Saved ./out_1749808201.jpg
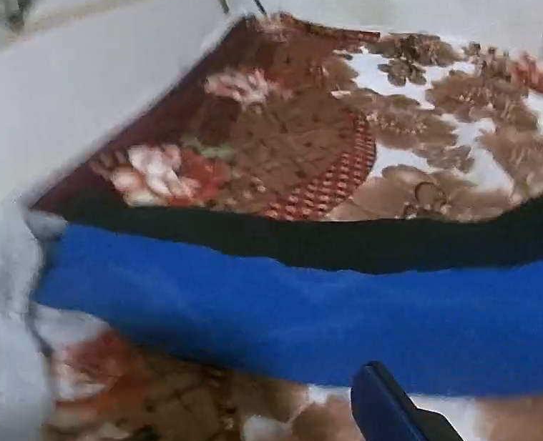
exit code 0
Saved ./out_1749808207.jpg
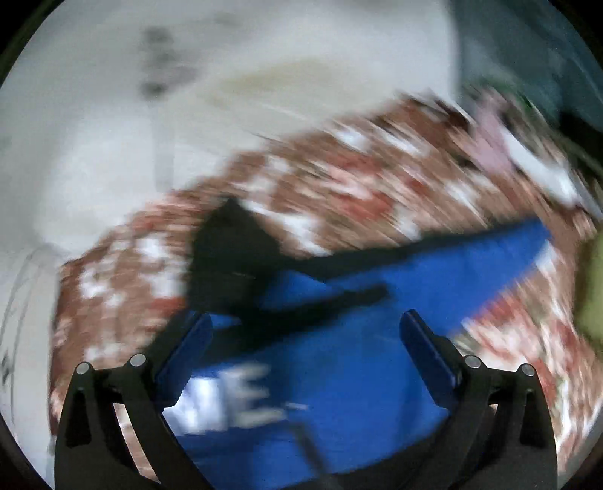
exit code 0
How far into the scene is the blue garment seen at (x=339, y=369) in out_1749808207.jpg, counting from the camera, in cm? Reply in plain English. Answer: 31.5cm from the camera.
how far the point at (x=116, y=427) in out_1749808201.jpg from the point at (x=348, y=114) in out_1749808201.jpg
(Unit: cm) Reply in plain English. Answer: 53.3cm or so.
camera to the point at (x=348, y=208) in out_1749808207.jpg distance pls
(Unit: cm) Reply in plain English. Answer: Close to 56.6cm.
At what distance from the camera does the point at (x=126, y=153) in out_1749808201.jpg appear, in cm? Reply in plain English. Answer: The point at (x=126, y=153) in out_1749808201.jpg sits about 50.7cm away.
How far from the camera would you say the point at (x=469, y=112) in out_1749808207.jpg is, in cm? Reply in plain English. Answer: The point at (x=469, y=112) in out_1749808207.jpg sits about 65.9cm away.
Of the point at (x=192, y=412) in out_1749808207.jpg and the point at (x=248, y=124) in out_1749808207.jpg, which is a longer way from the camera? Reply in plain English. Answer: The point at (x=248, y=124) in out_1749808207.jpg sits farther back.
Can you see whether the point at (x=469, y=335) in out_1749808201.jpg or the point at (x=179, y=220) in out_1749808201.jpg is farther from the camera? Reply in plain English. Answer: the point at (x=179, y=220) in out_1749808201.jpg
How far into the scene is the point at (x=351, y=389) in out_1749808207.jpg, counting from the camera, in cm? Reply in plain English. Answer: It's about 29.0cm away.
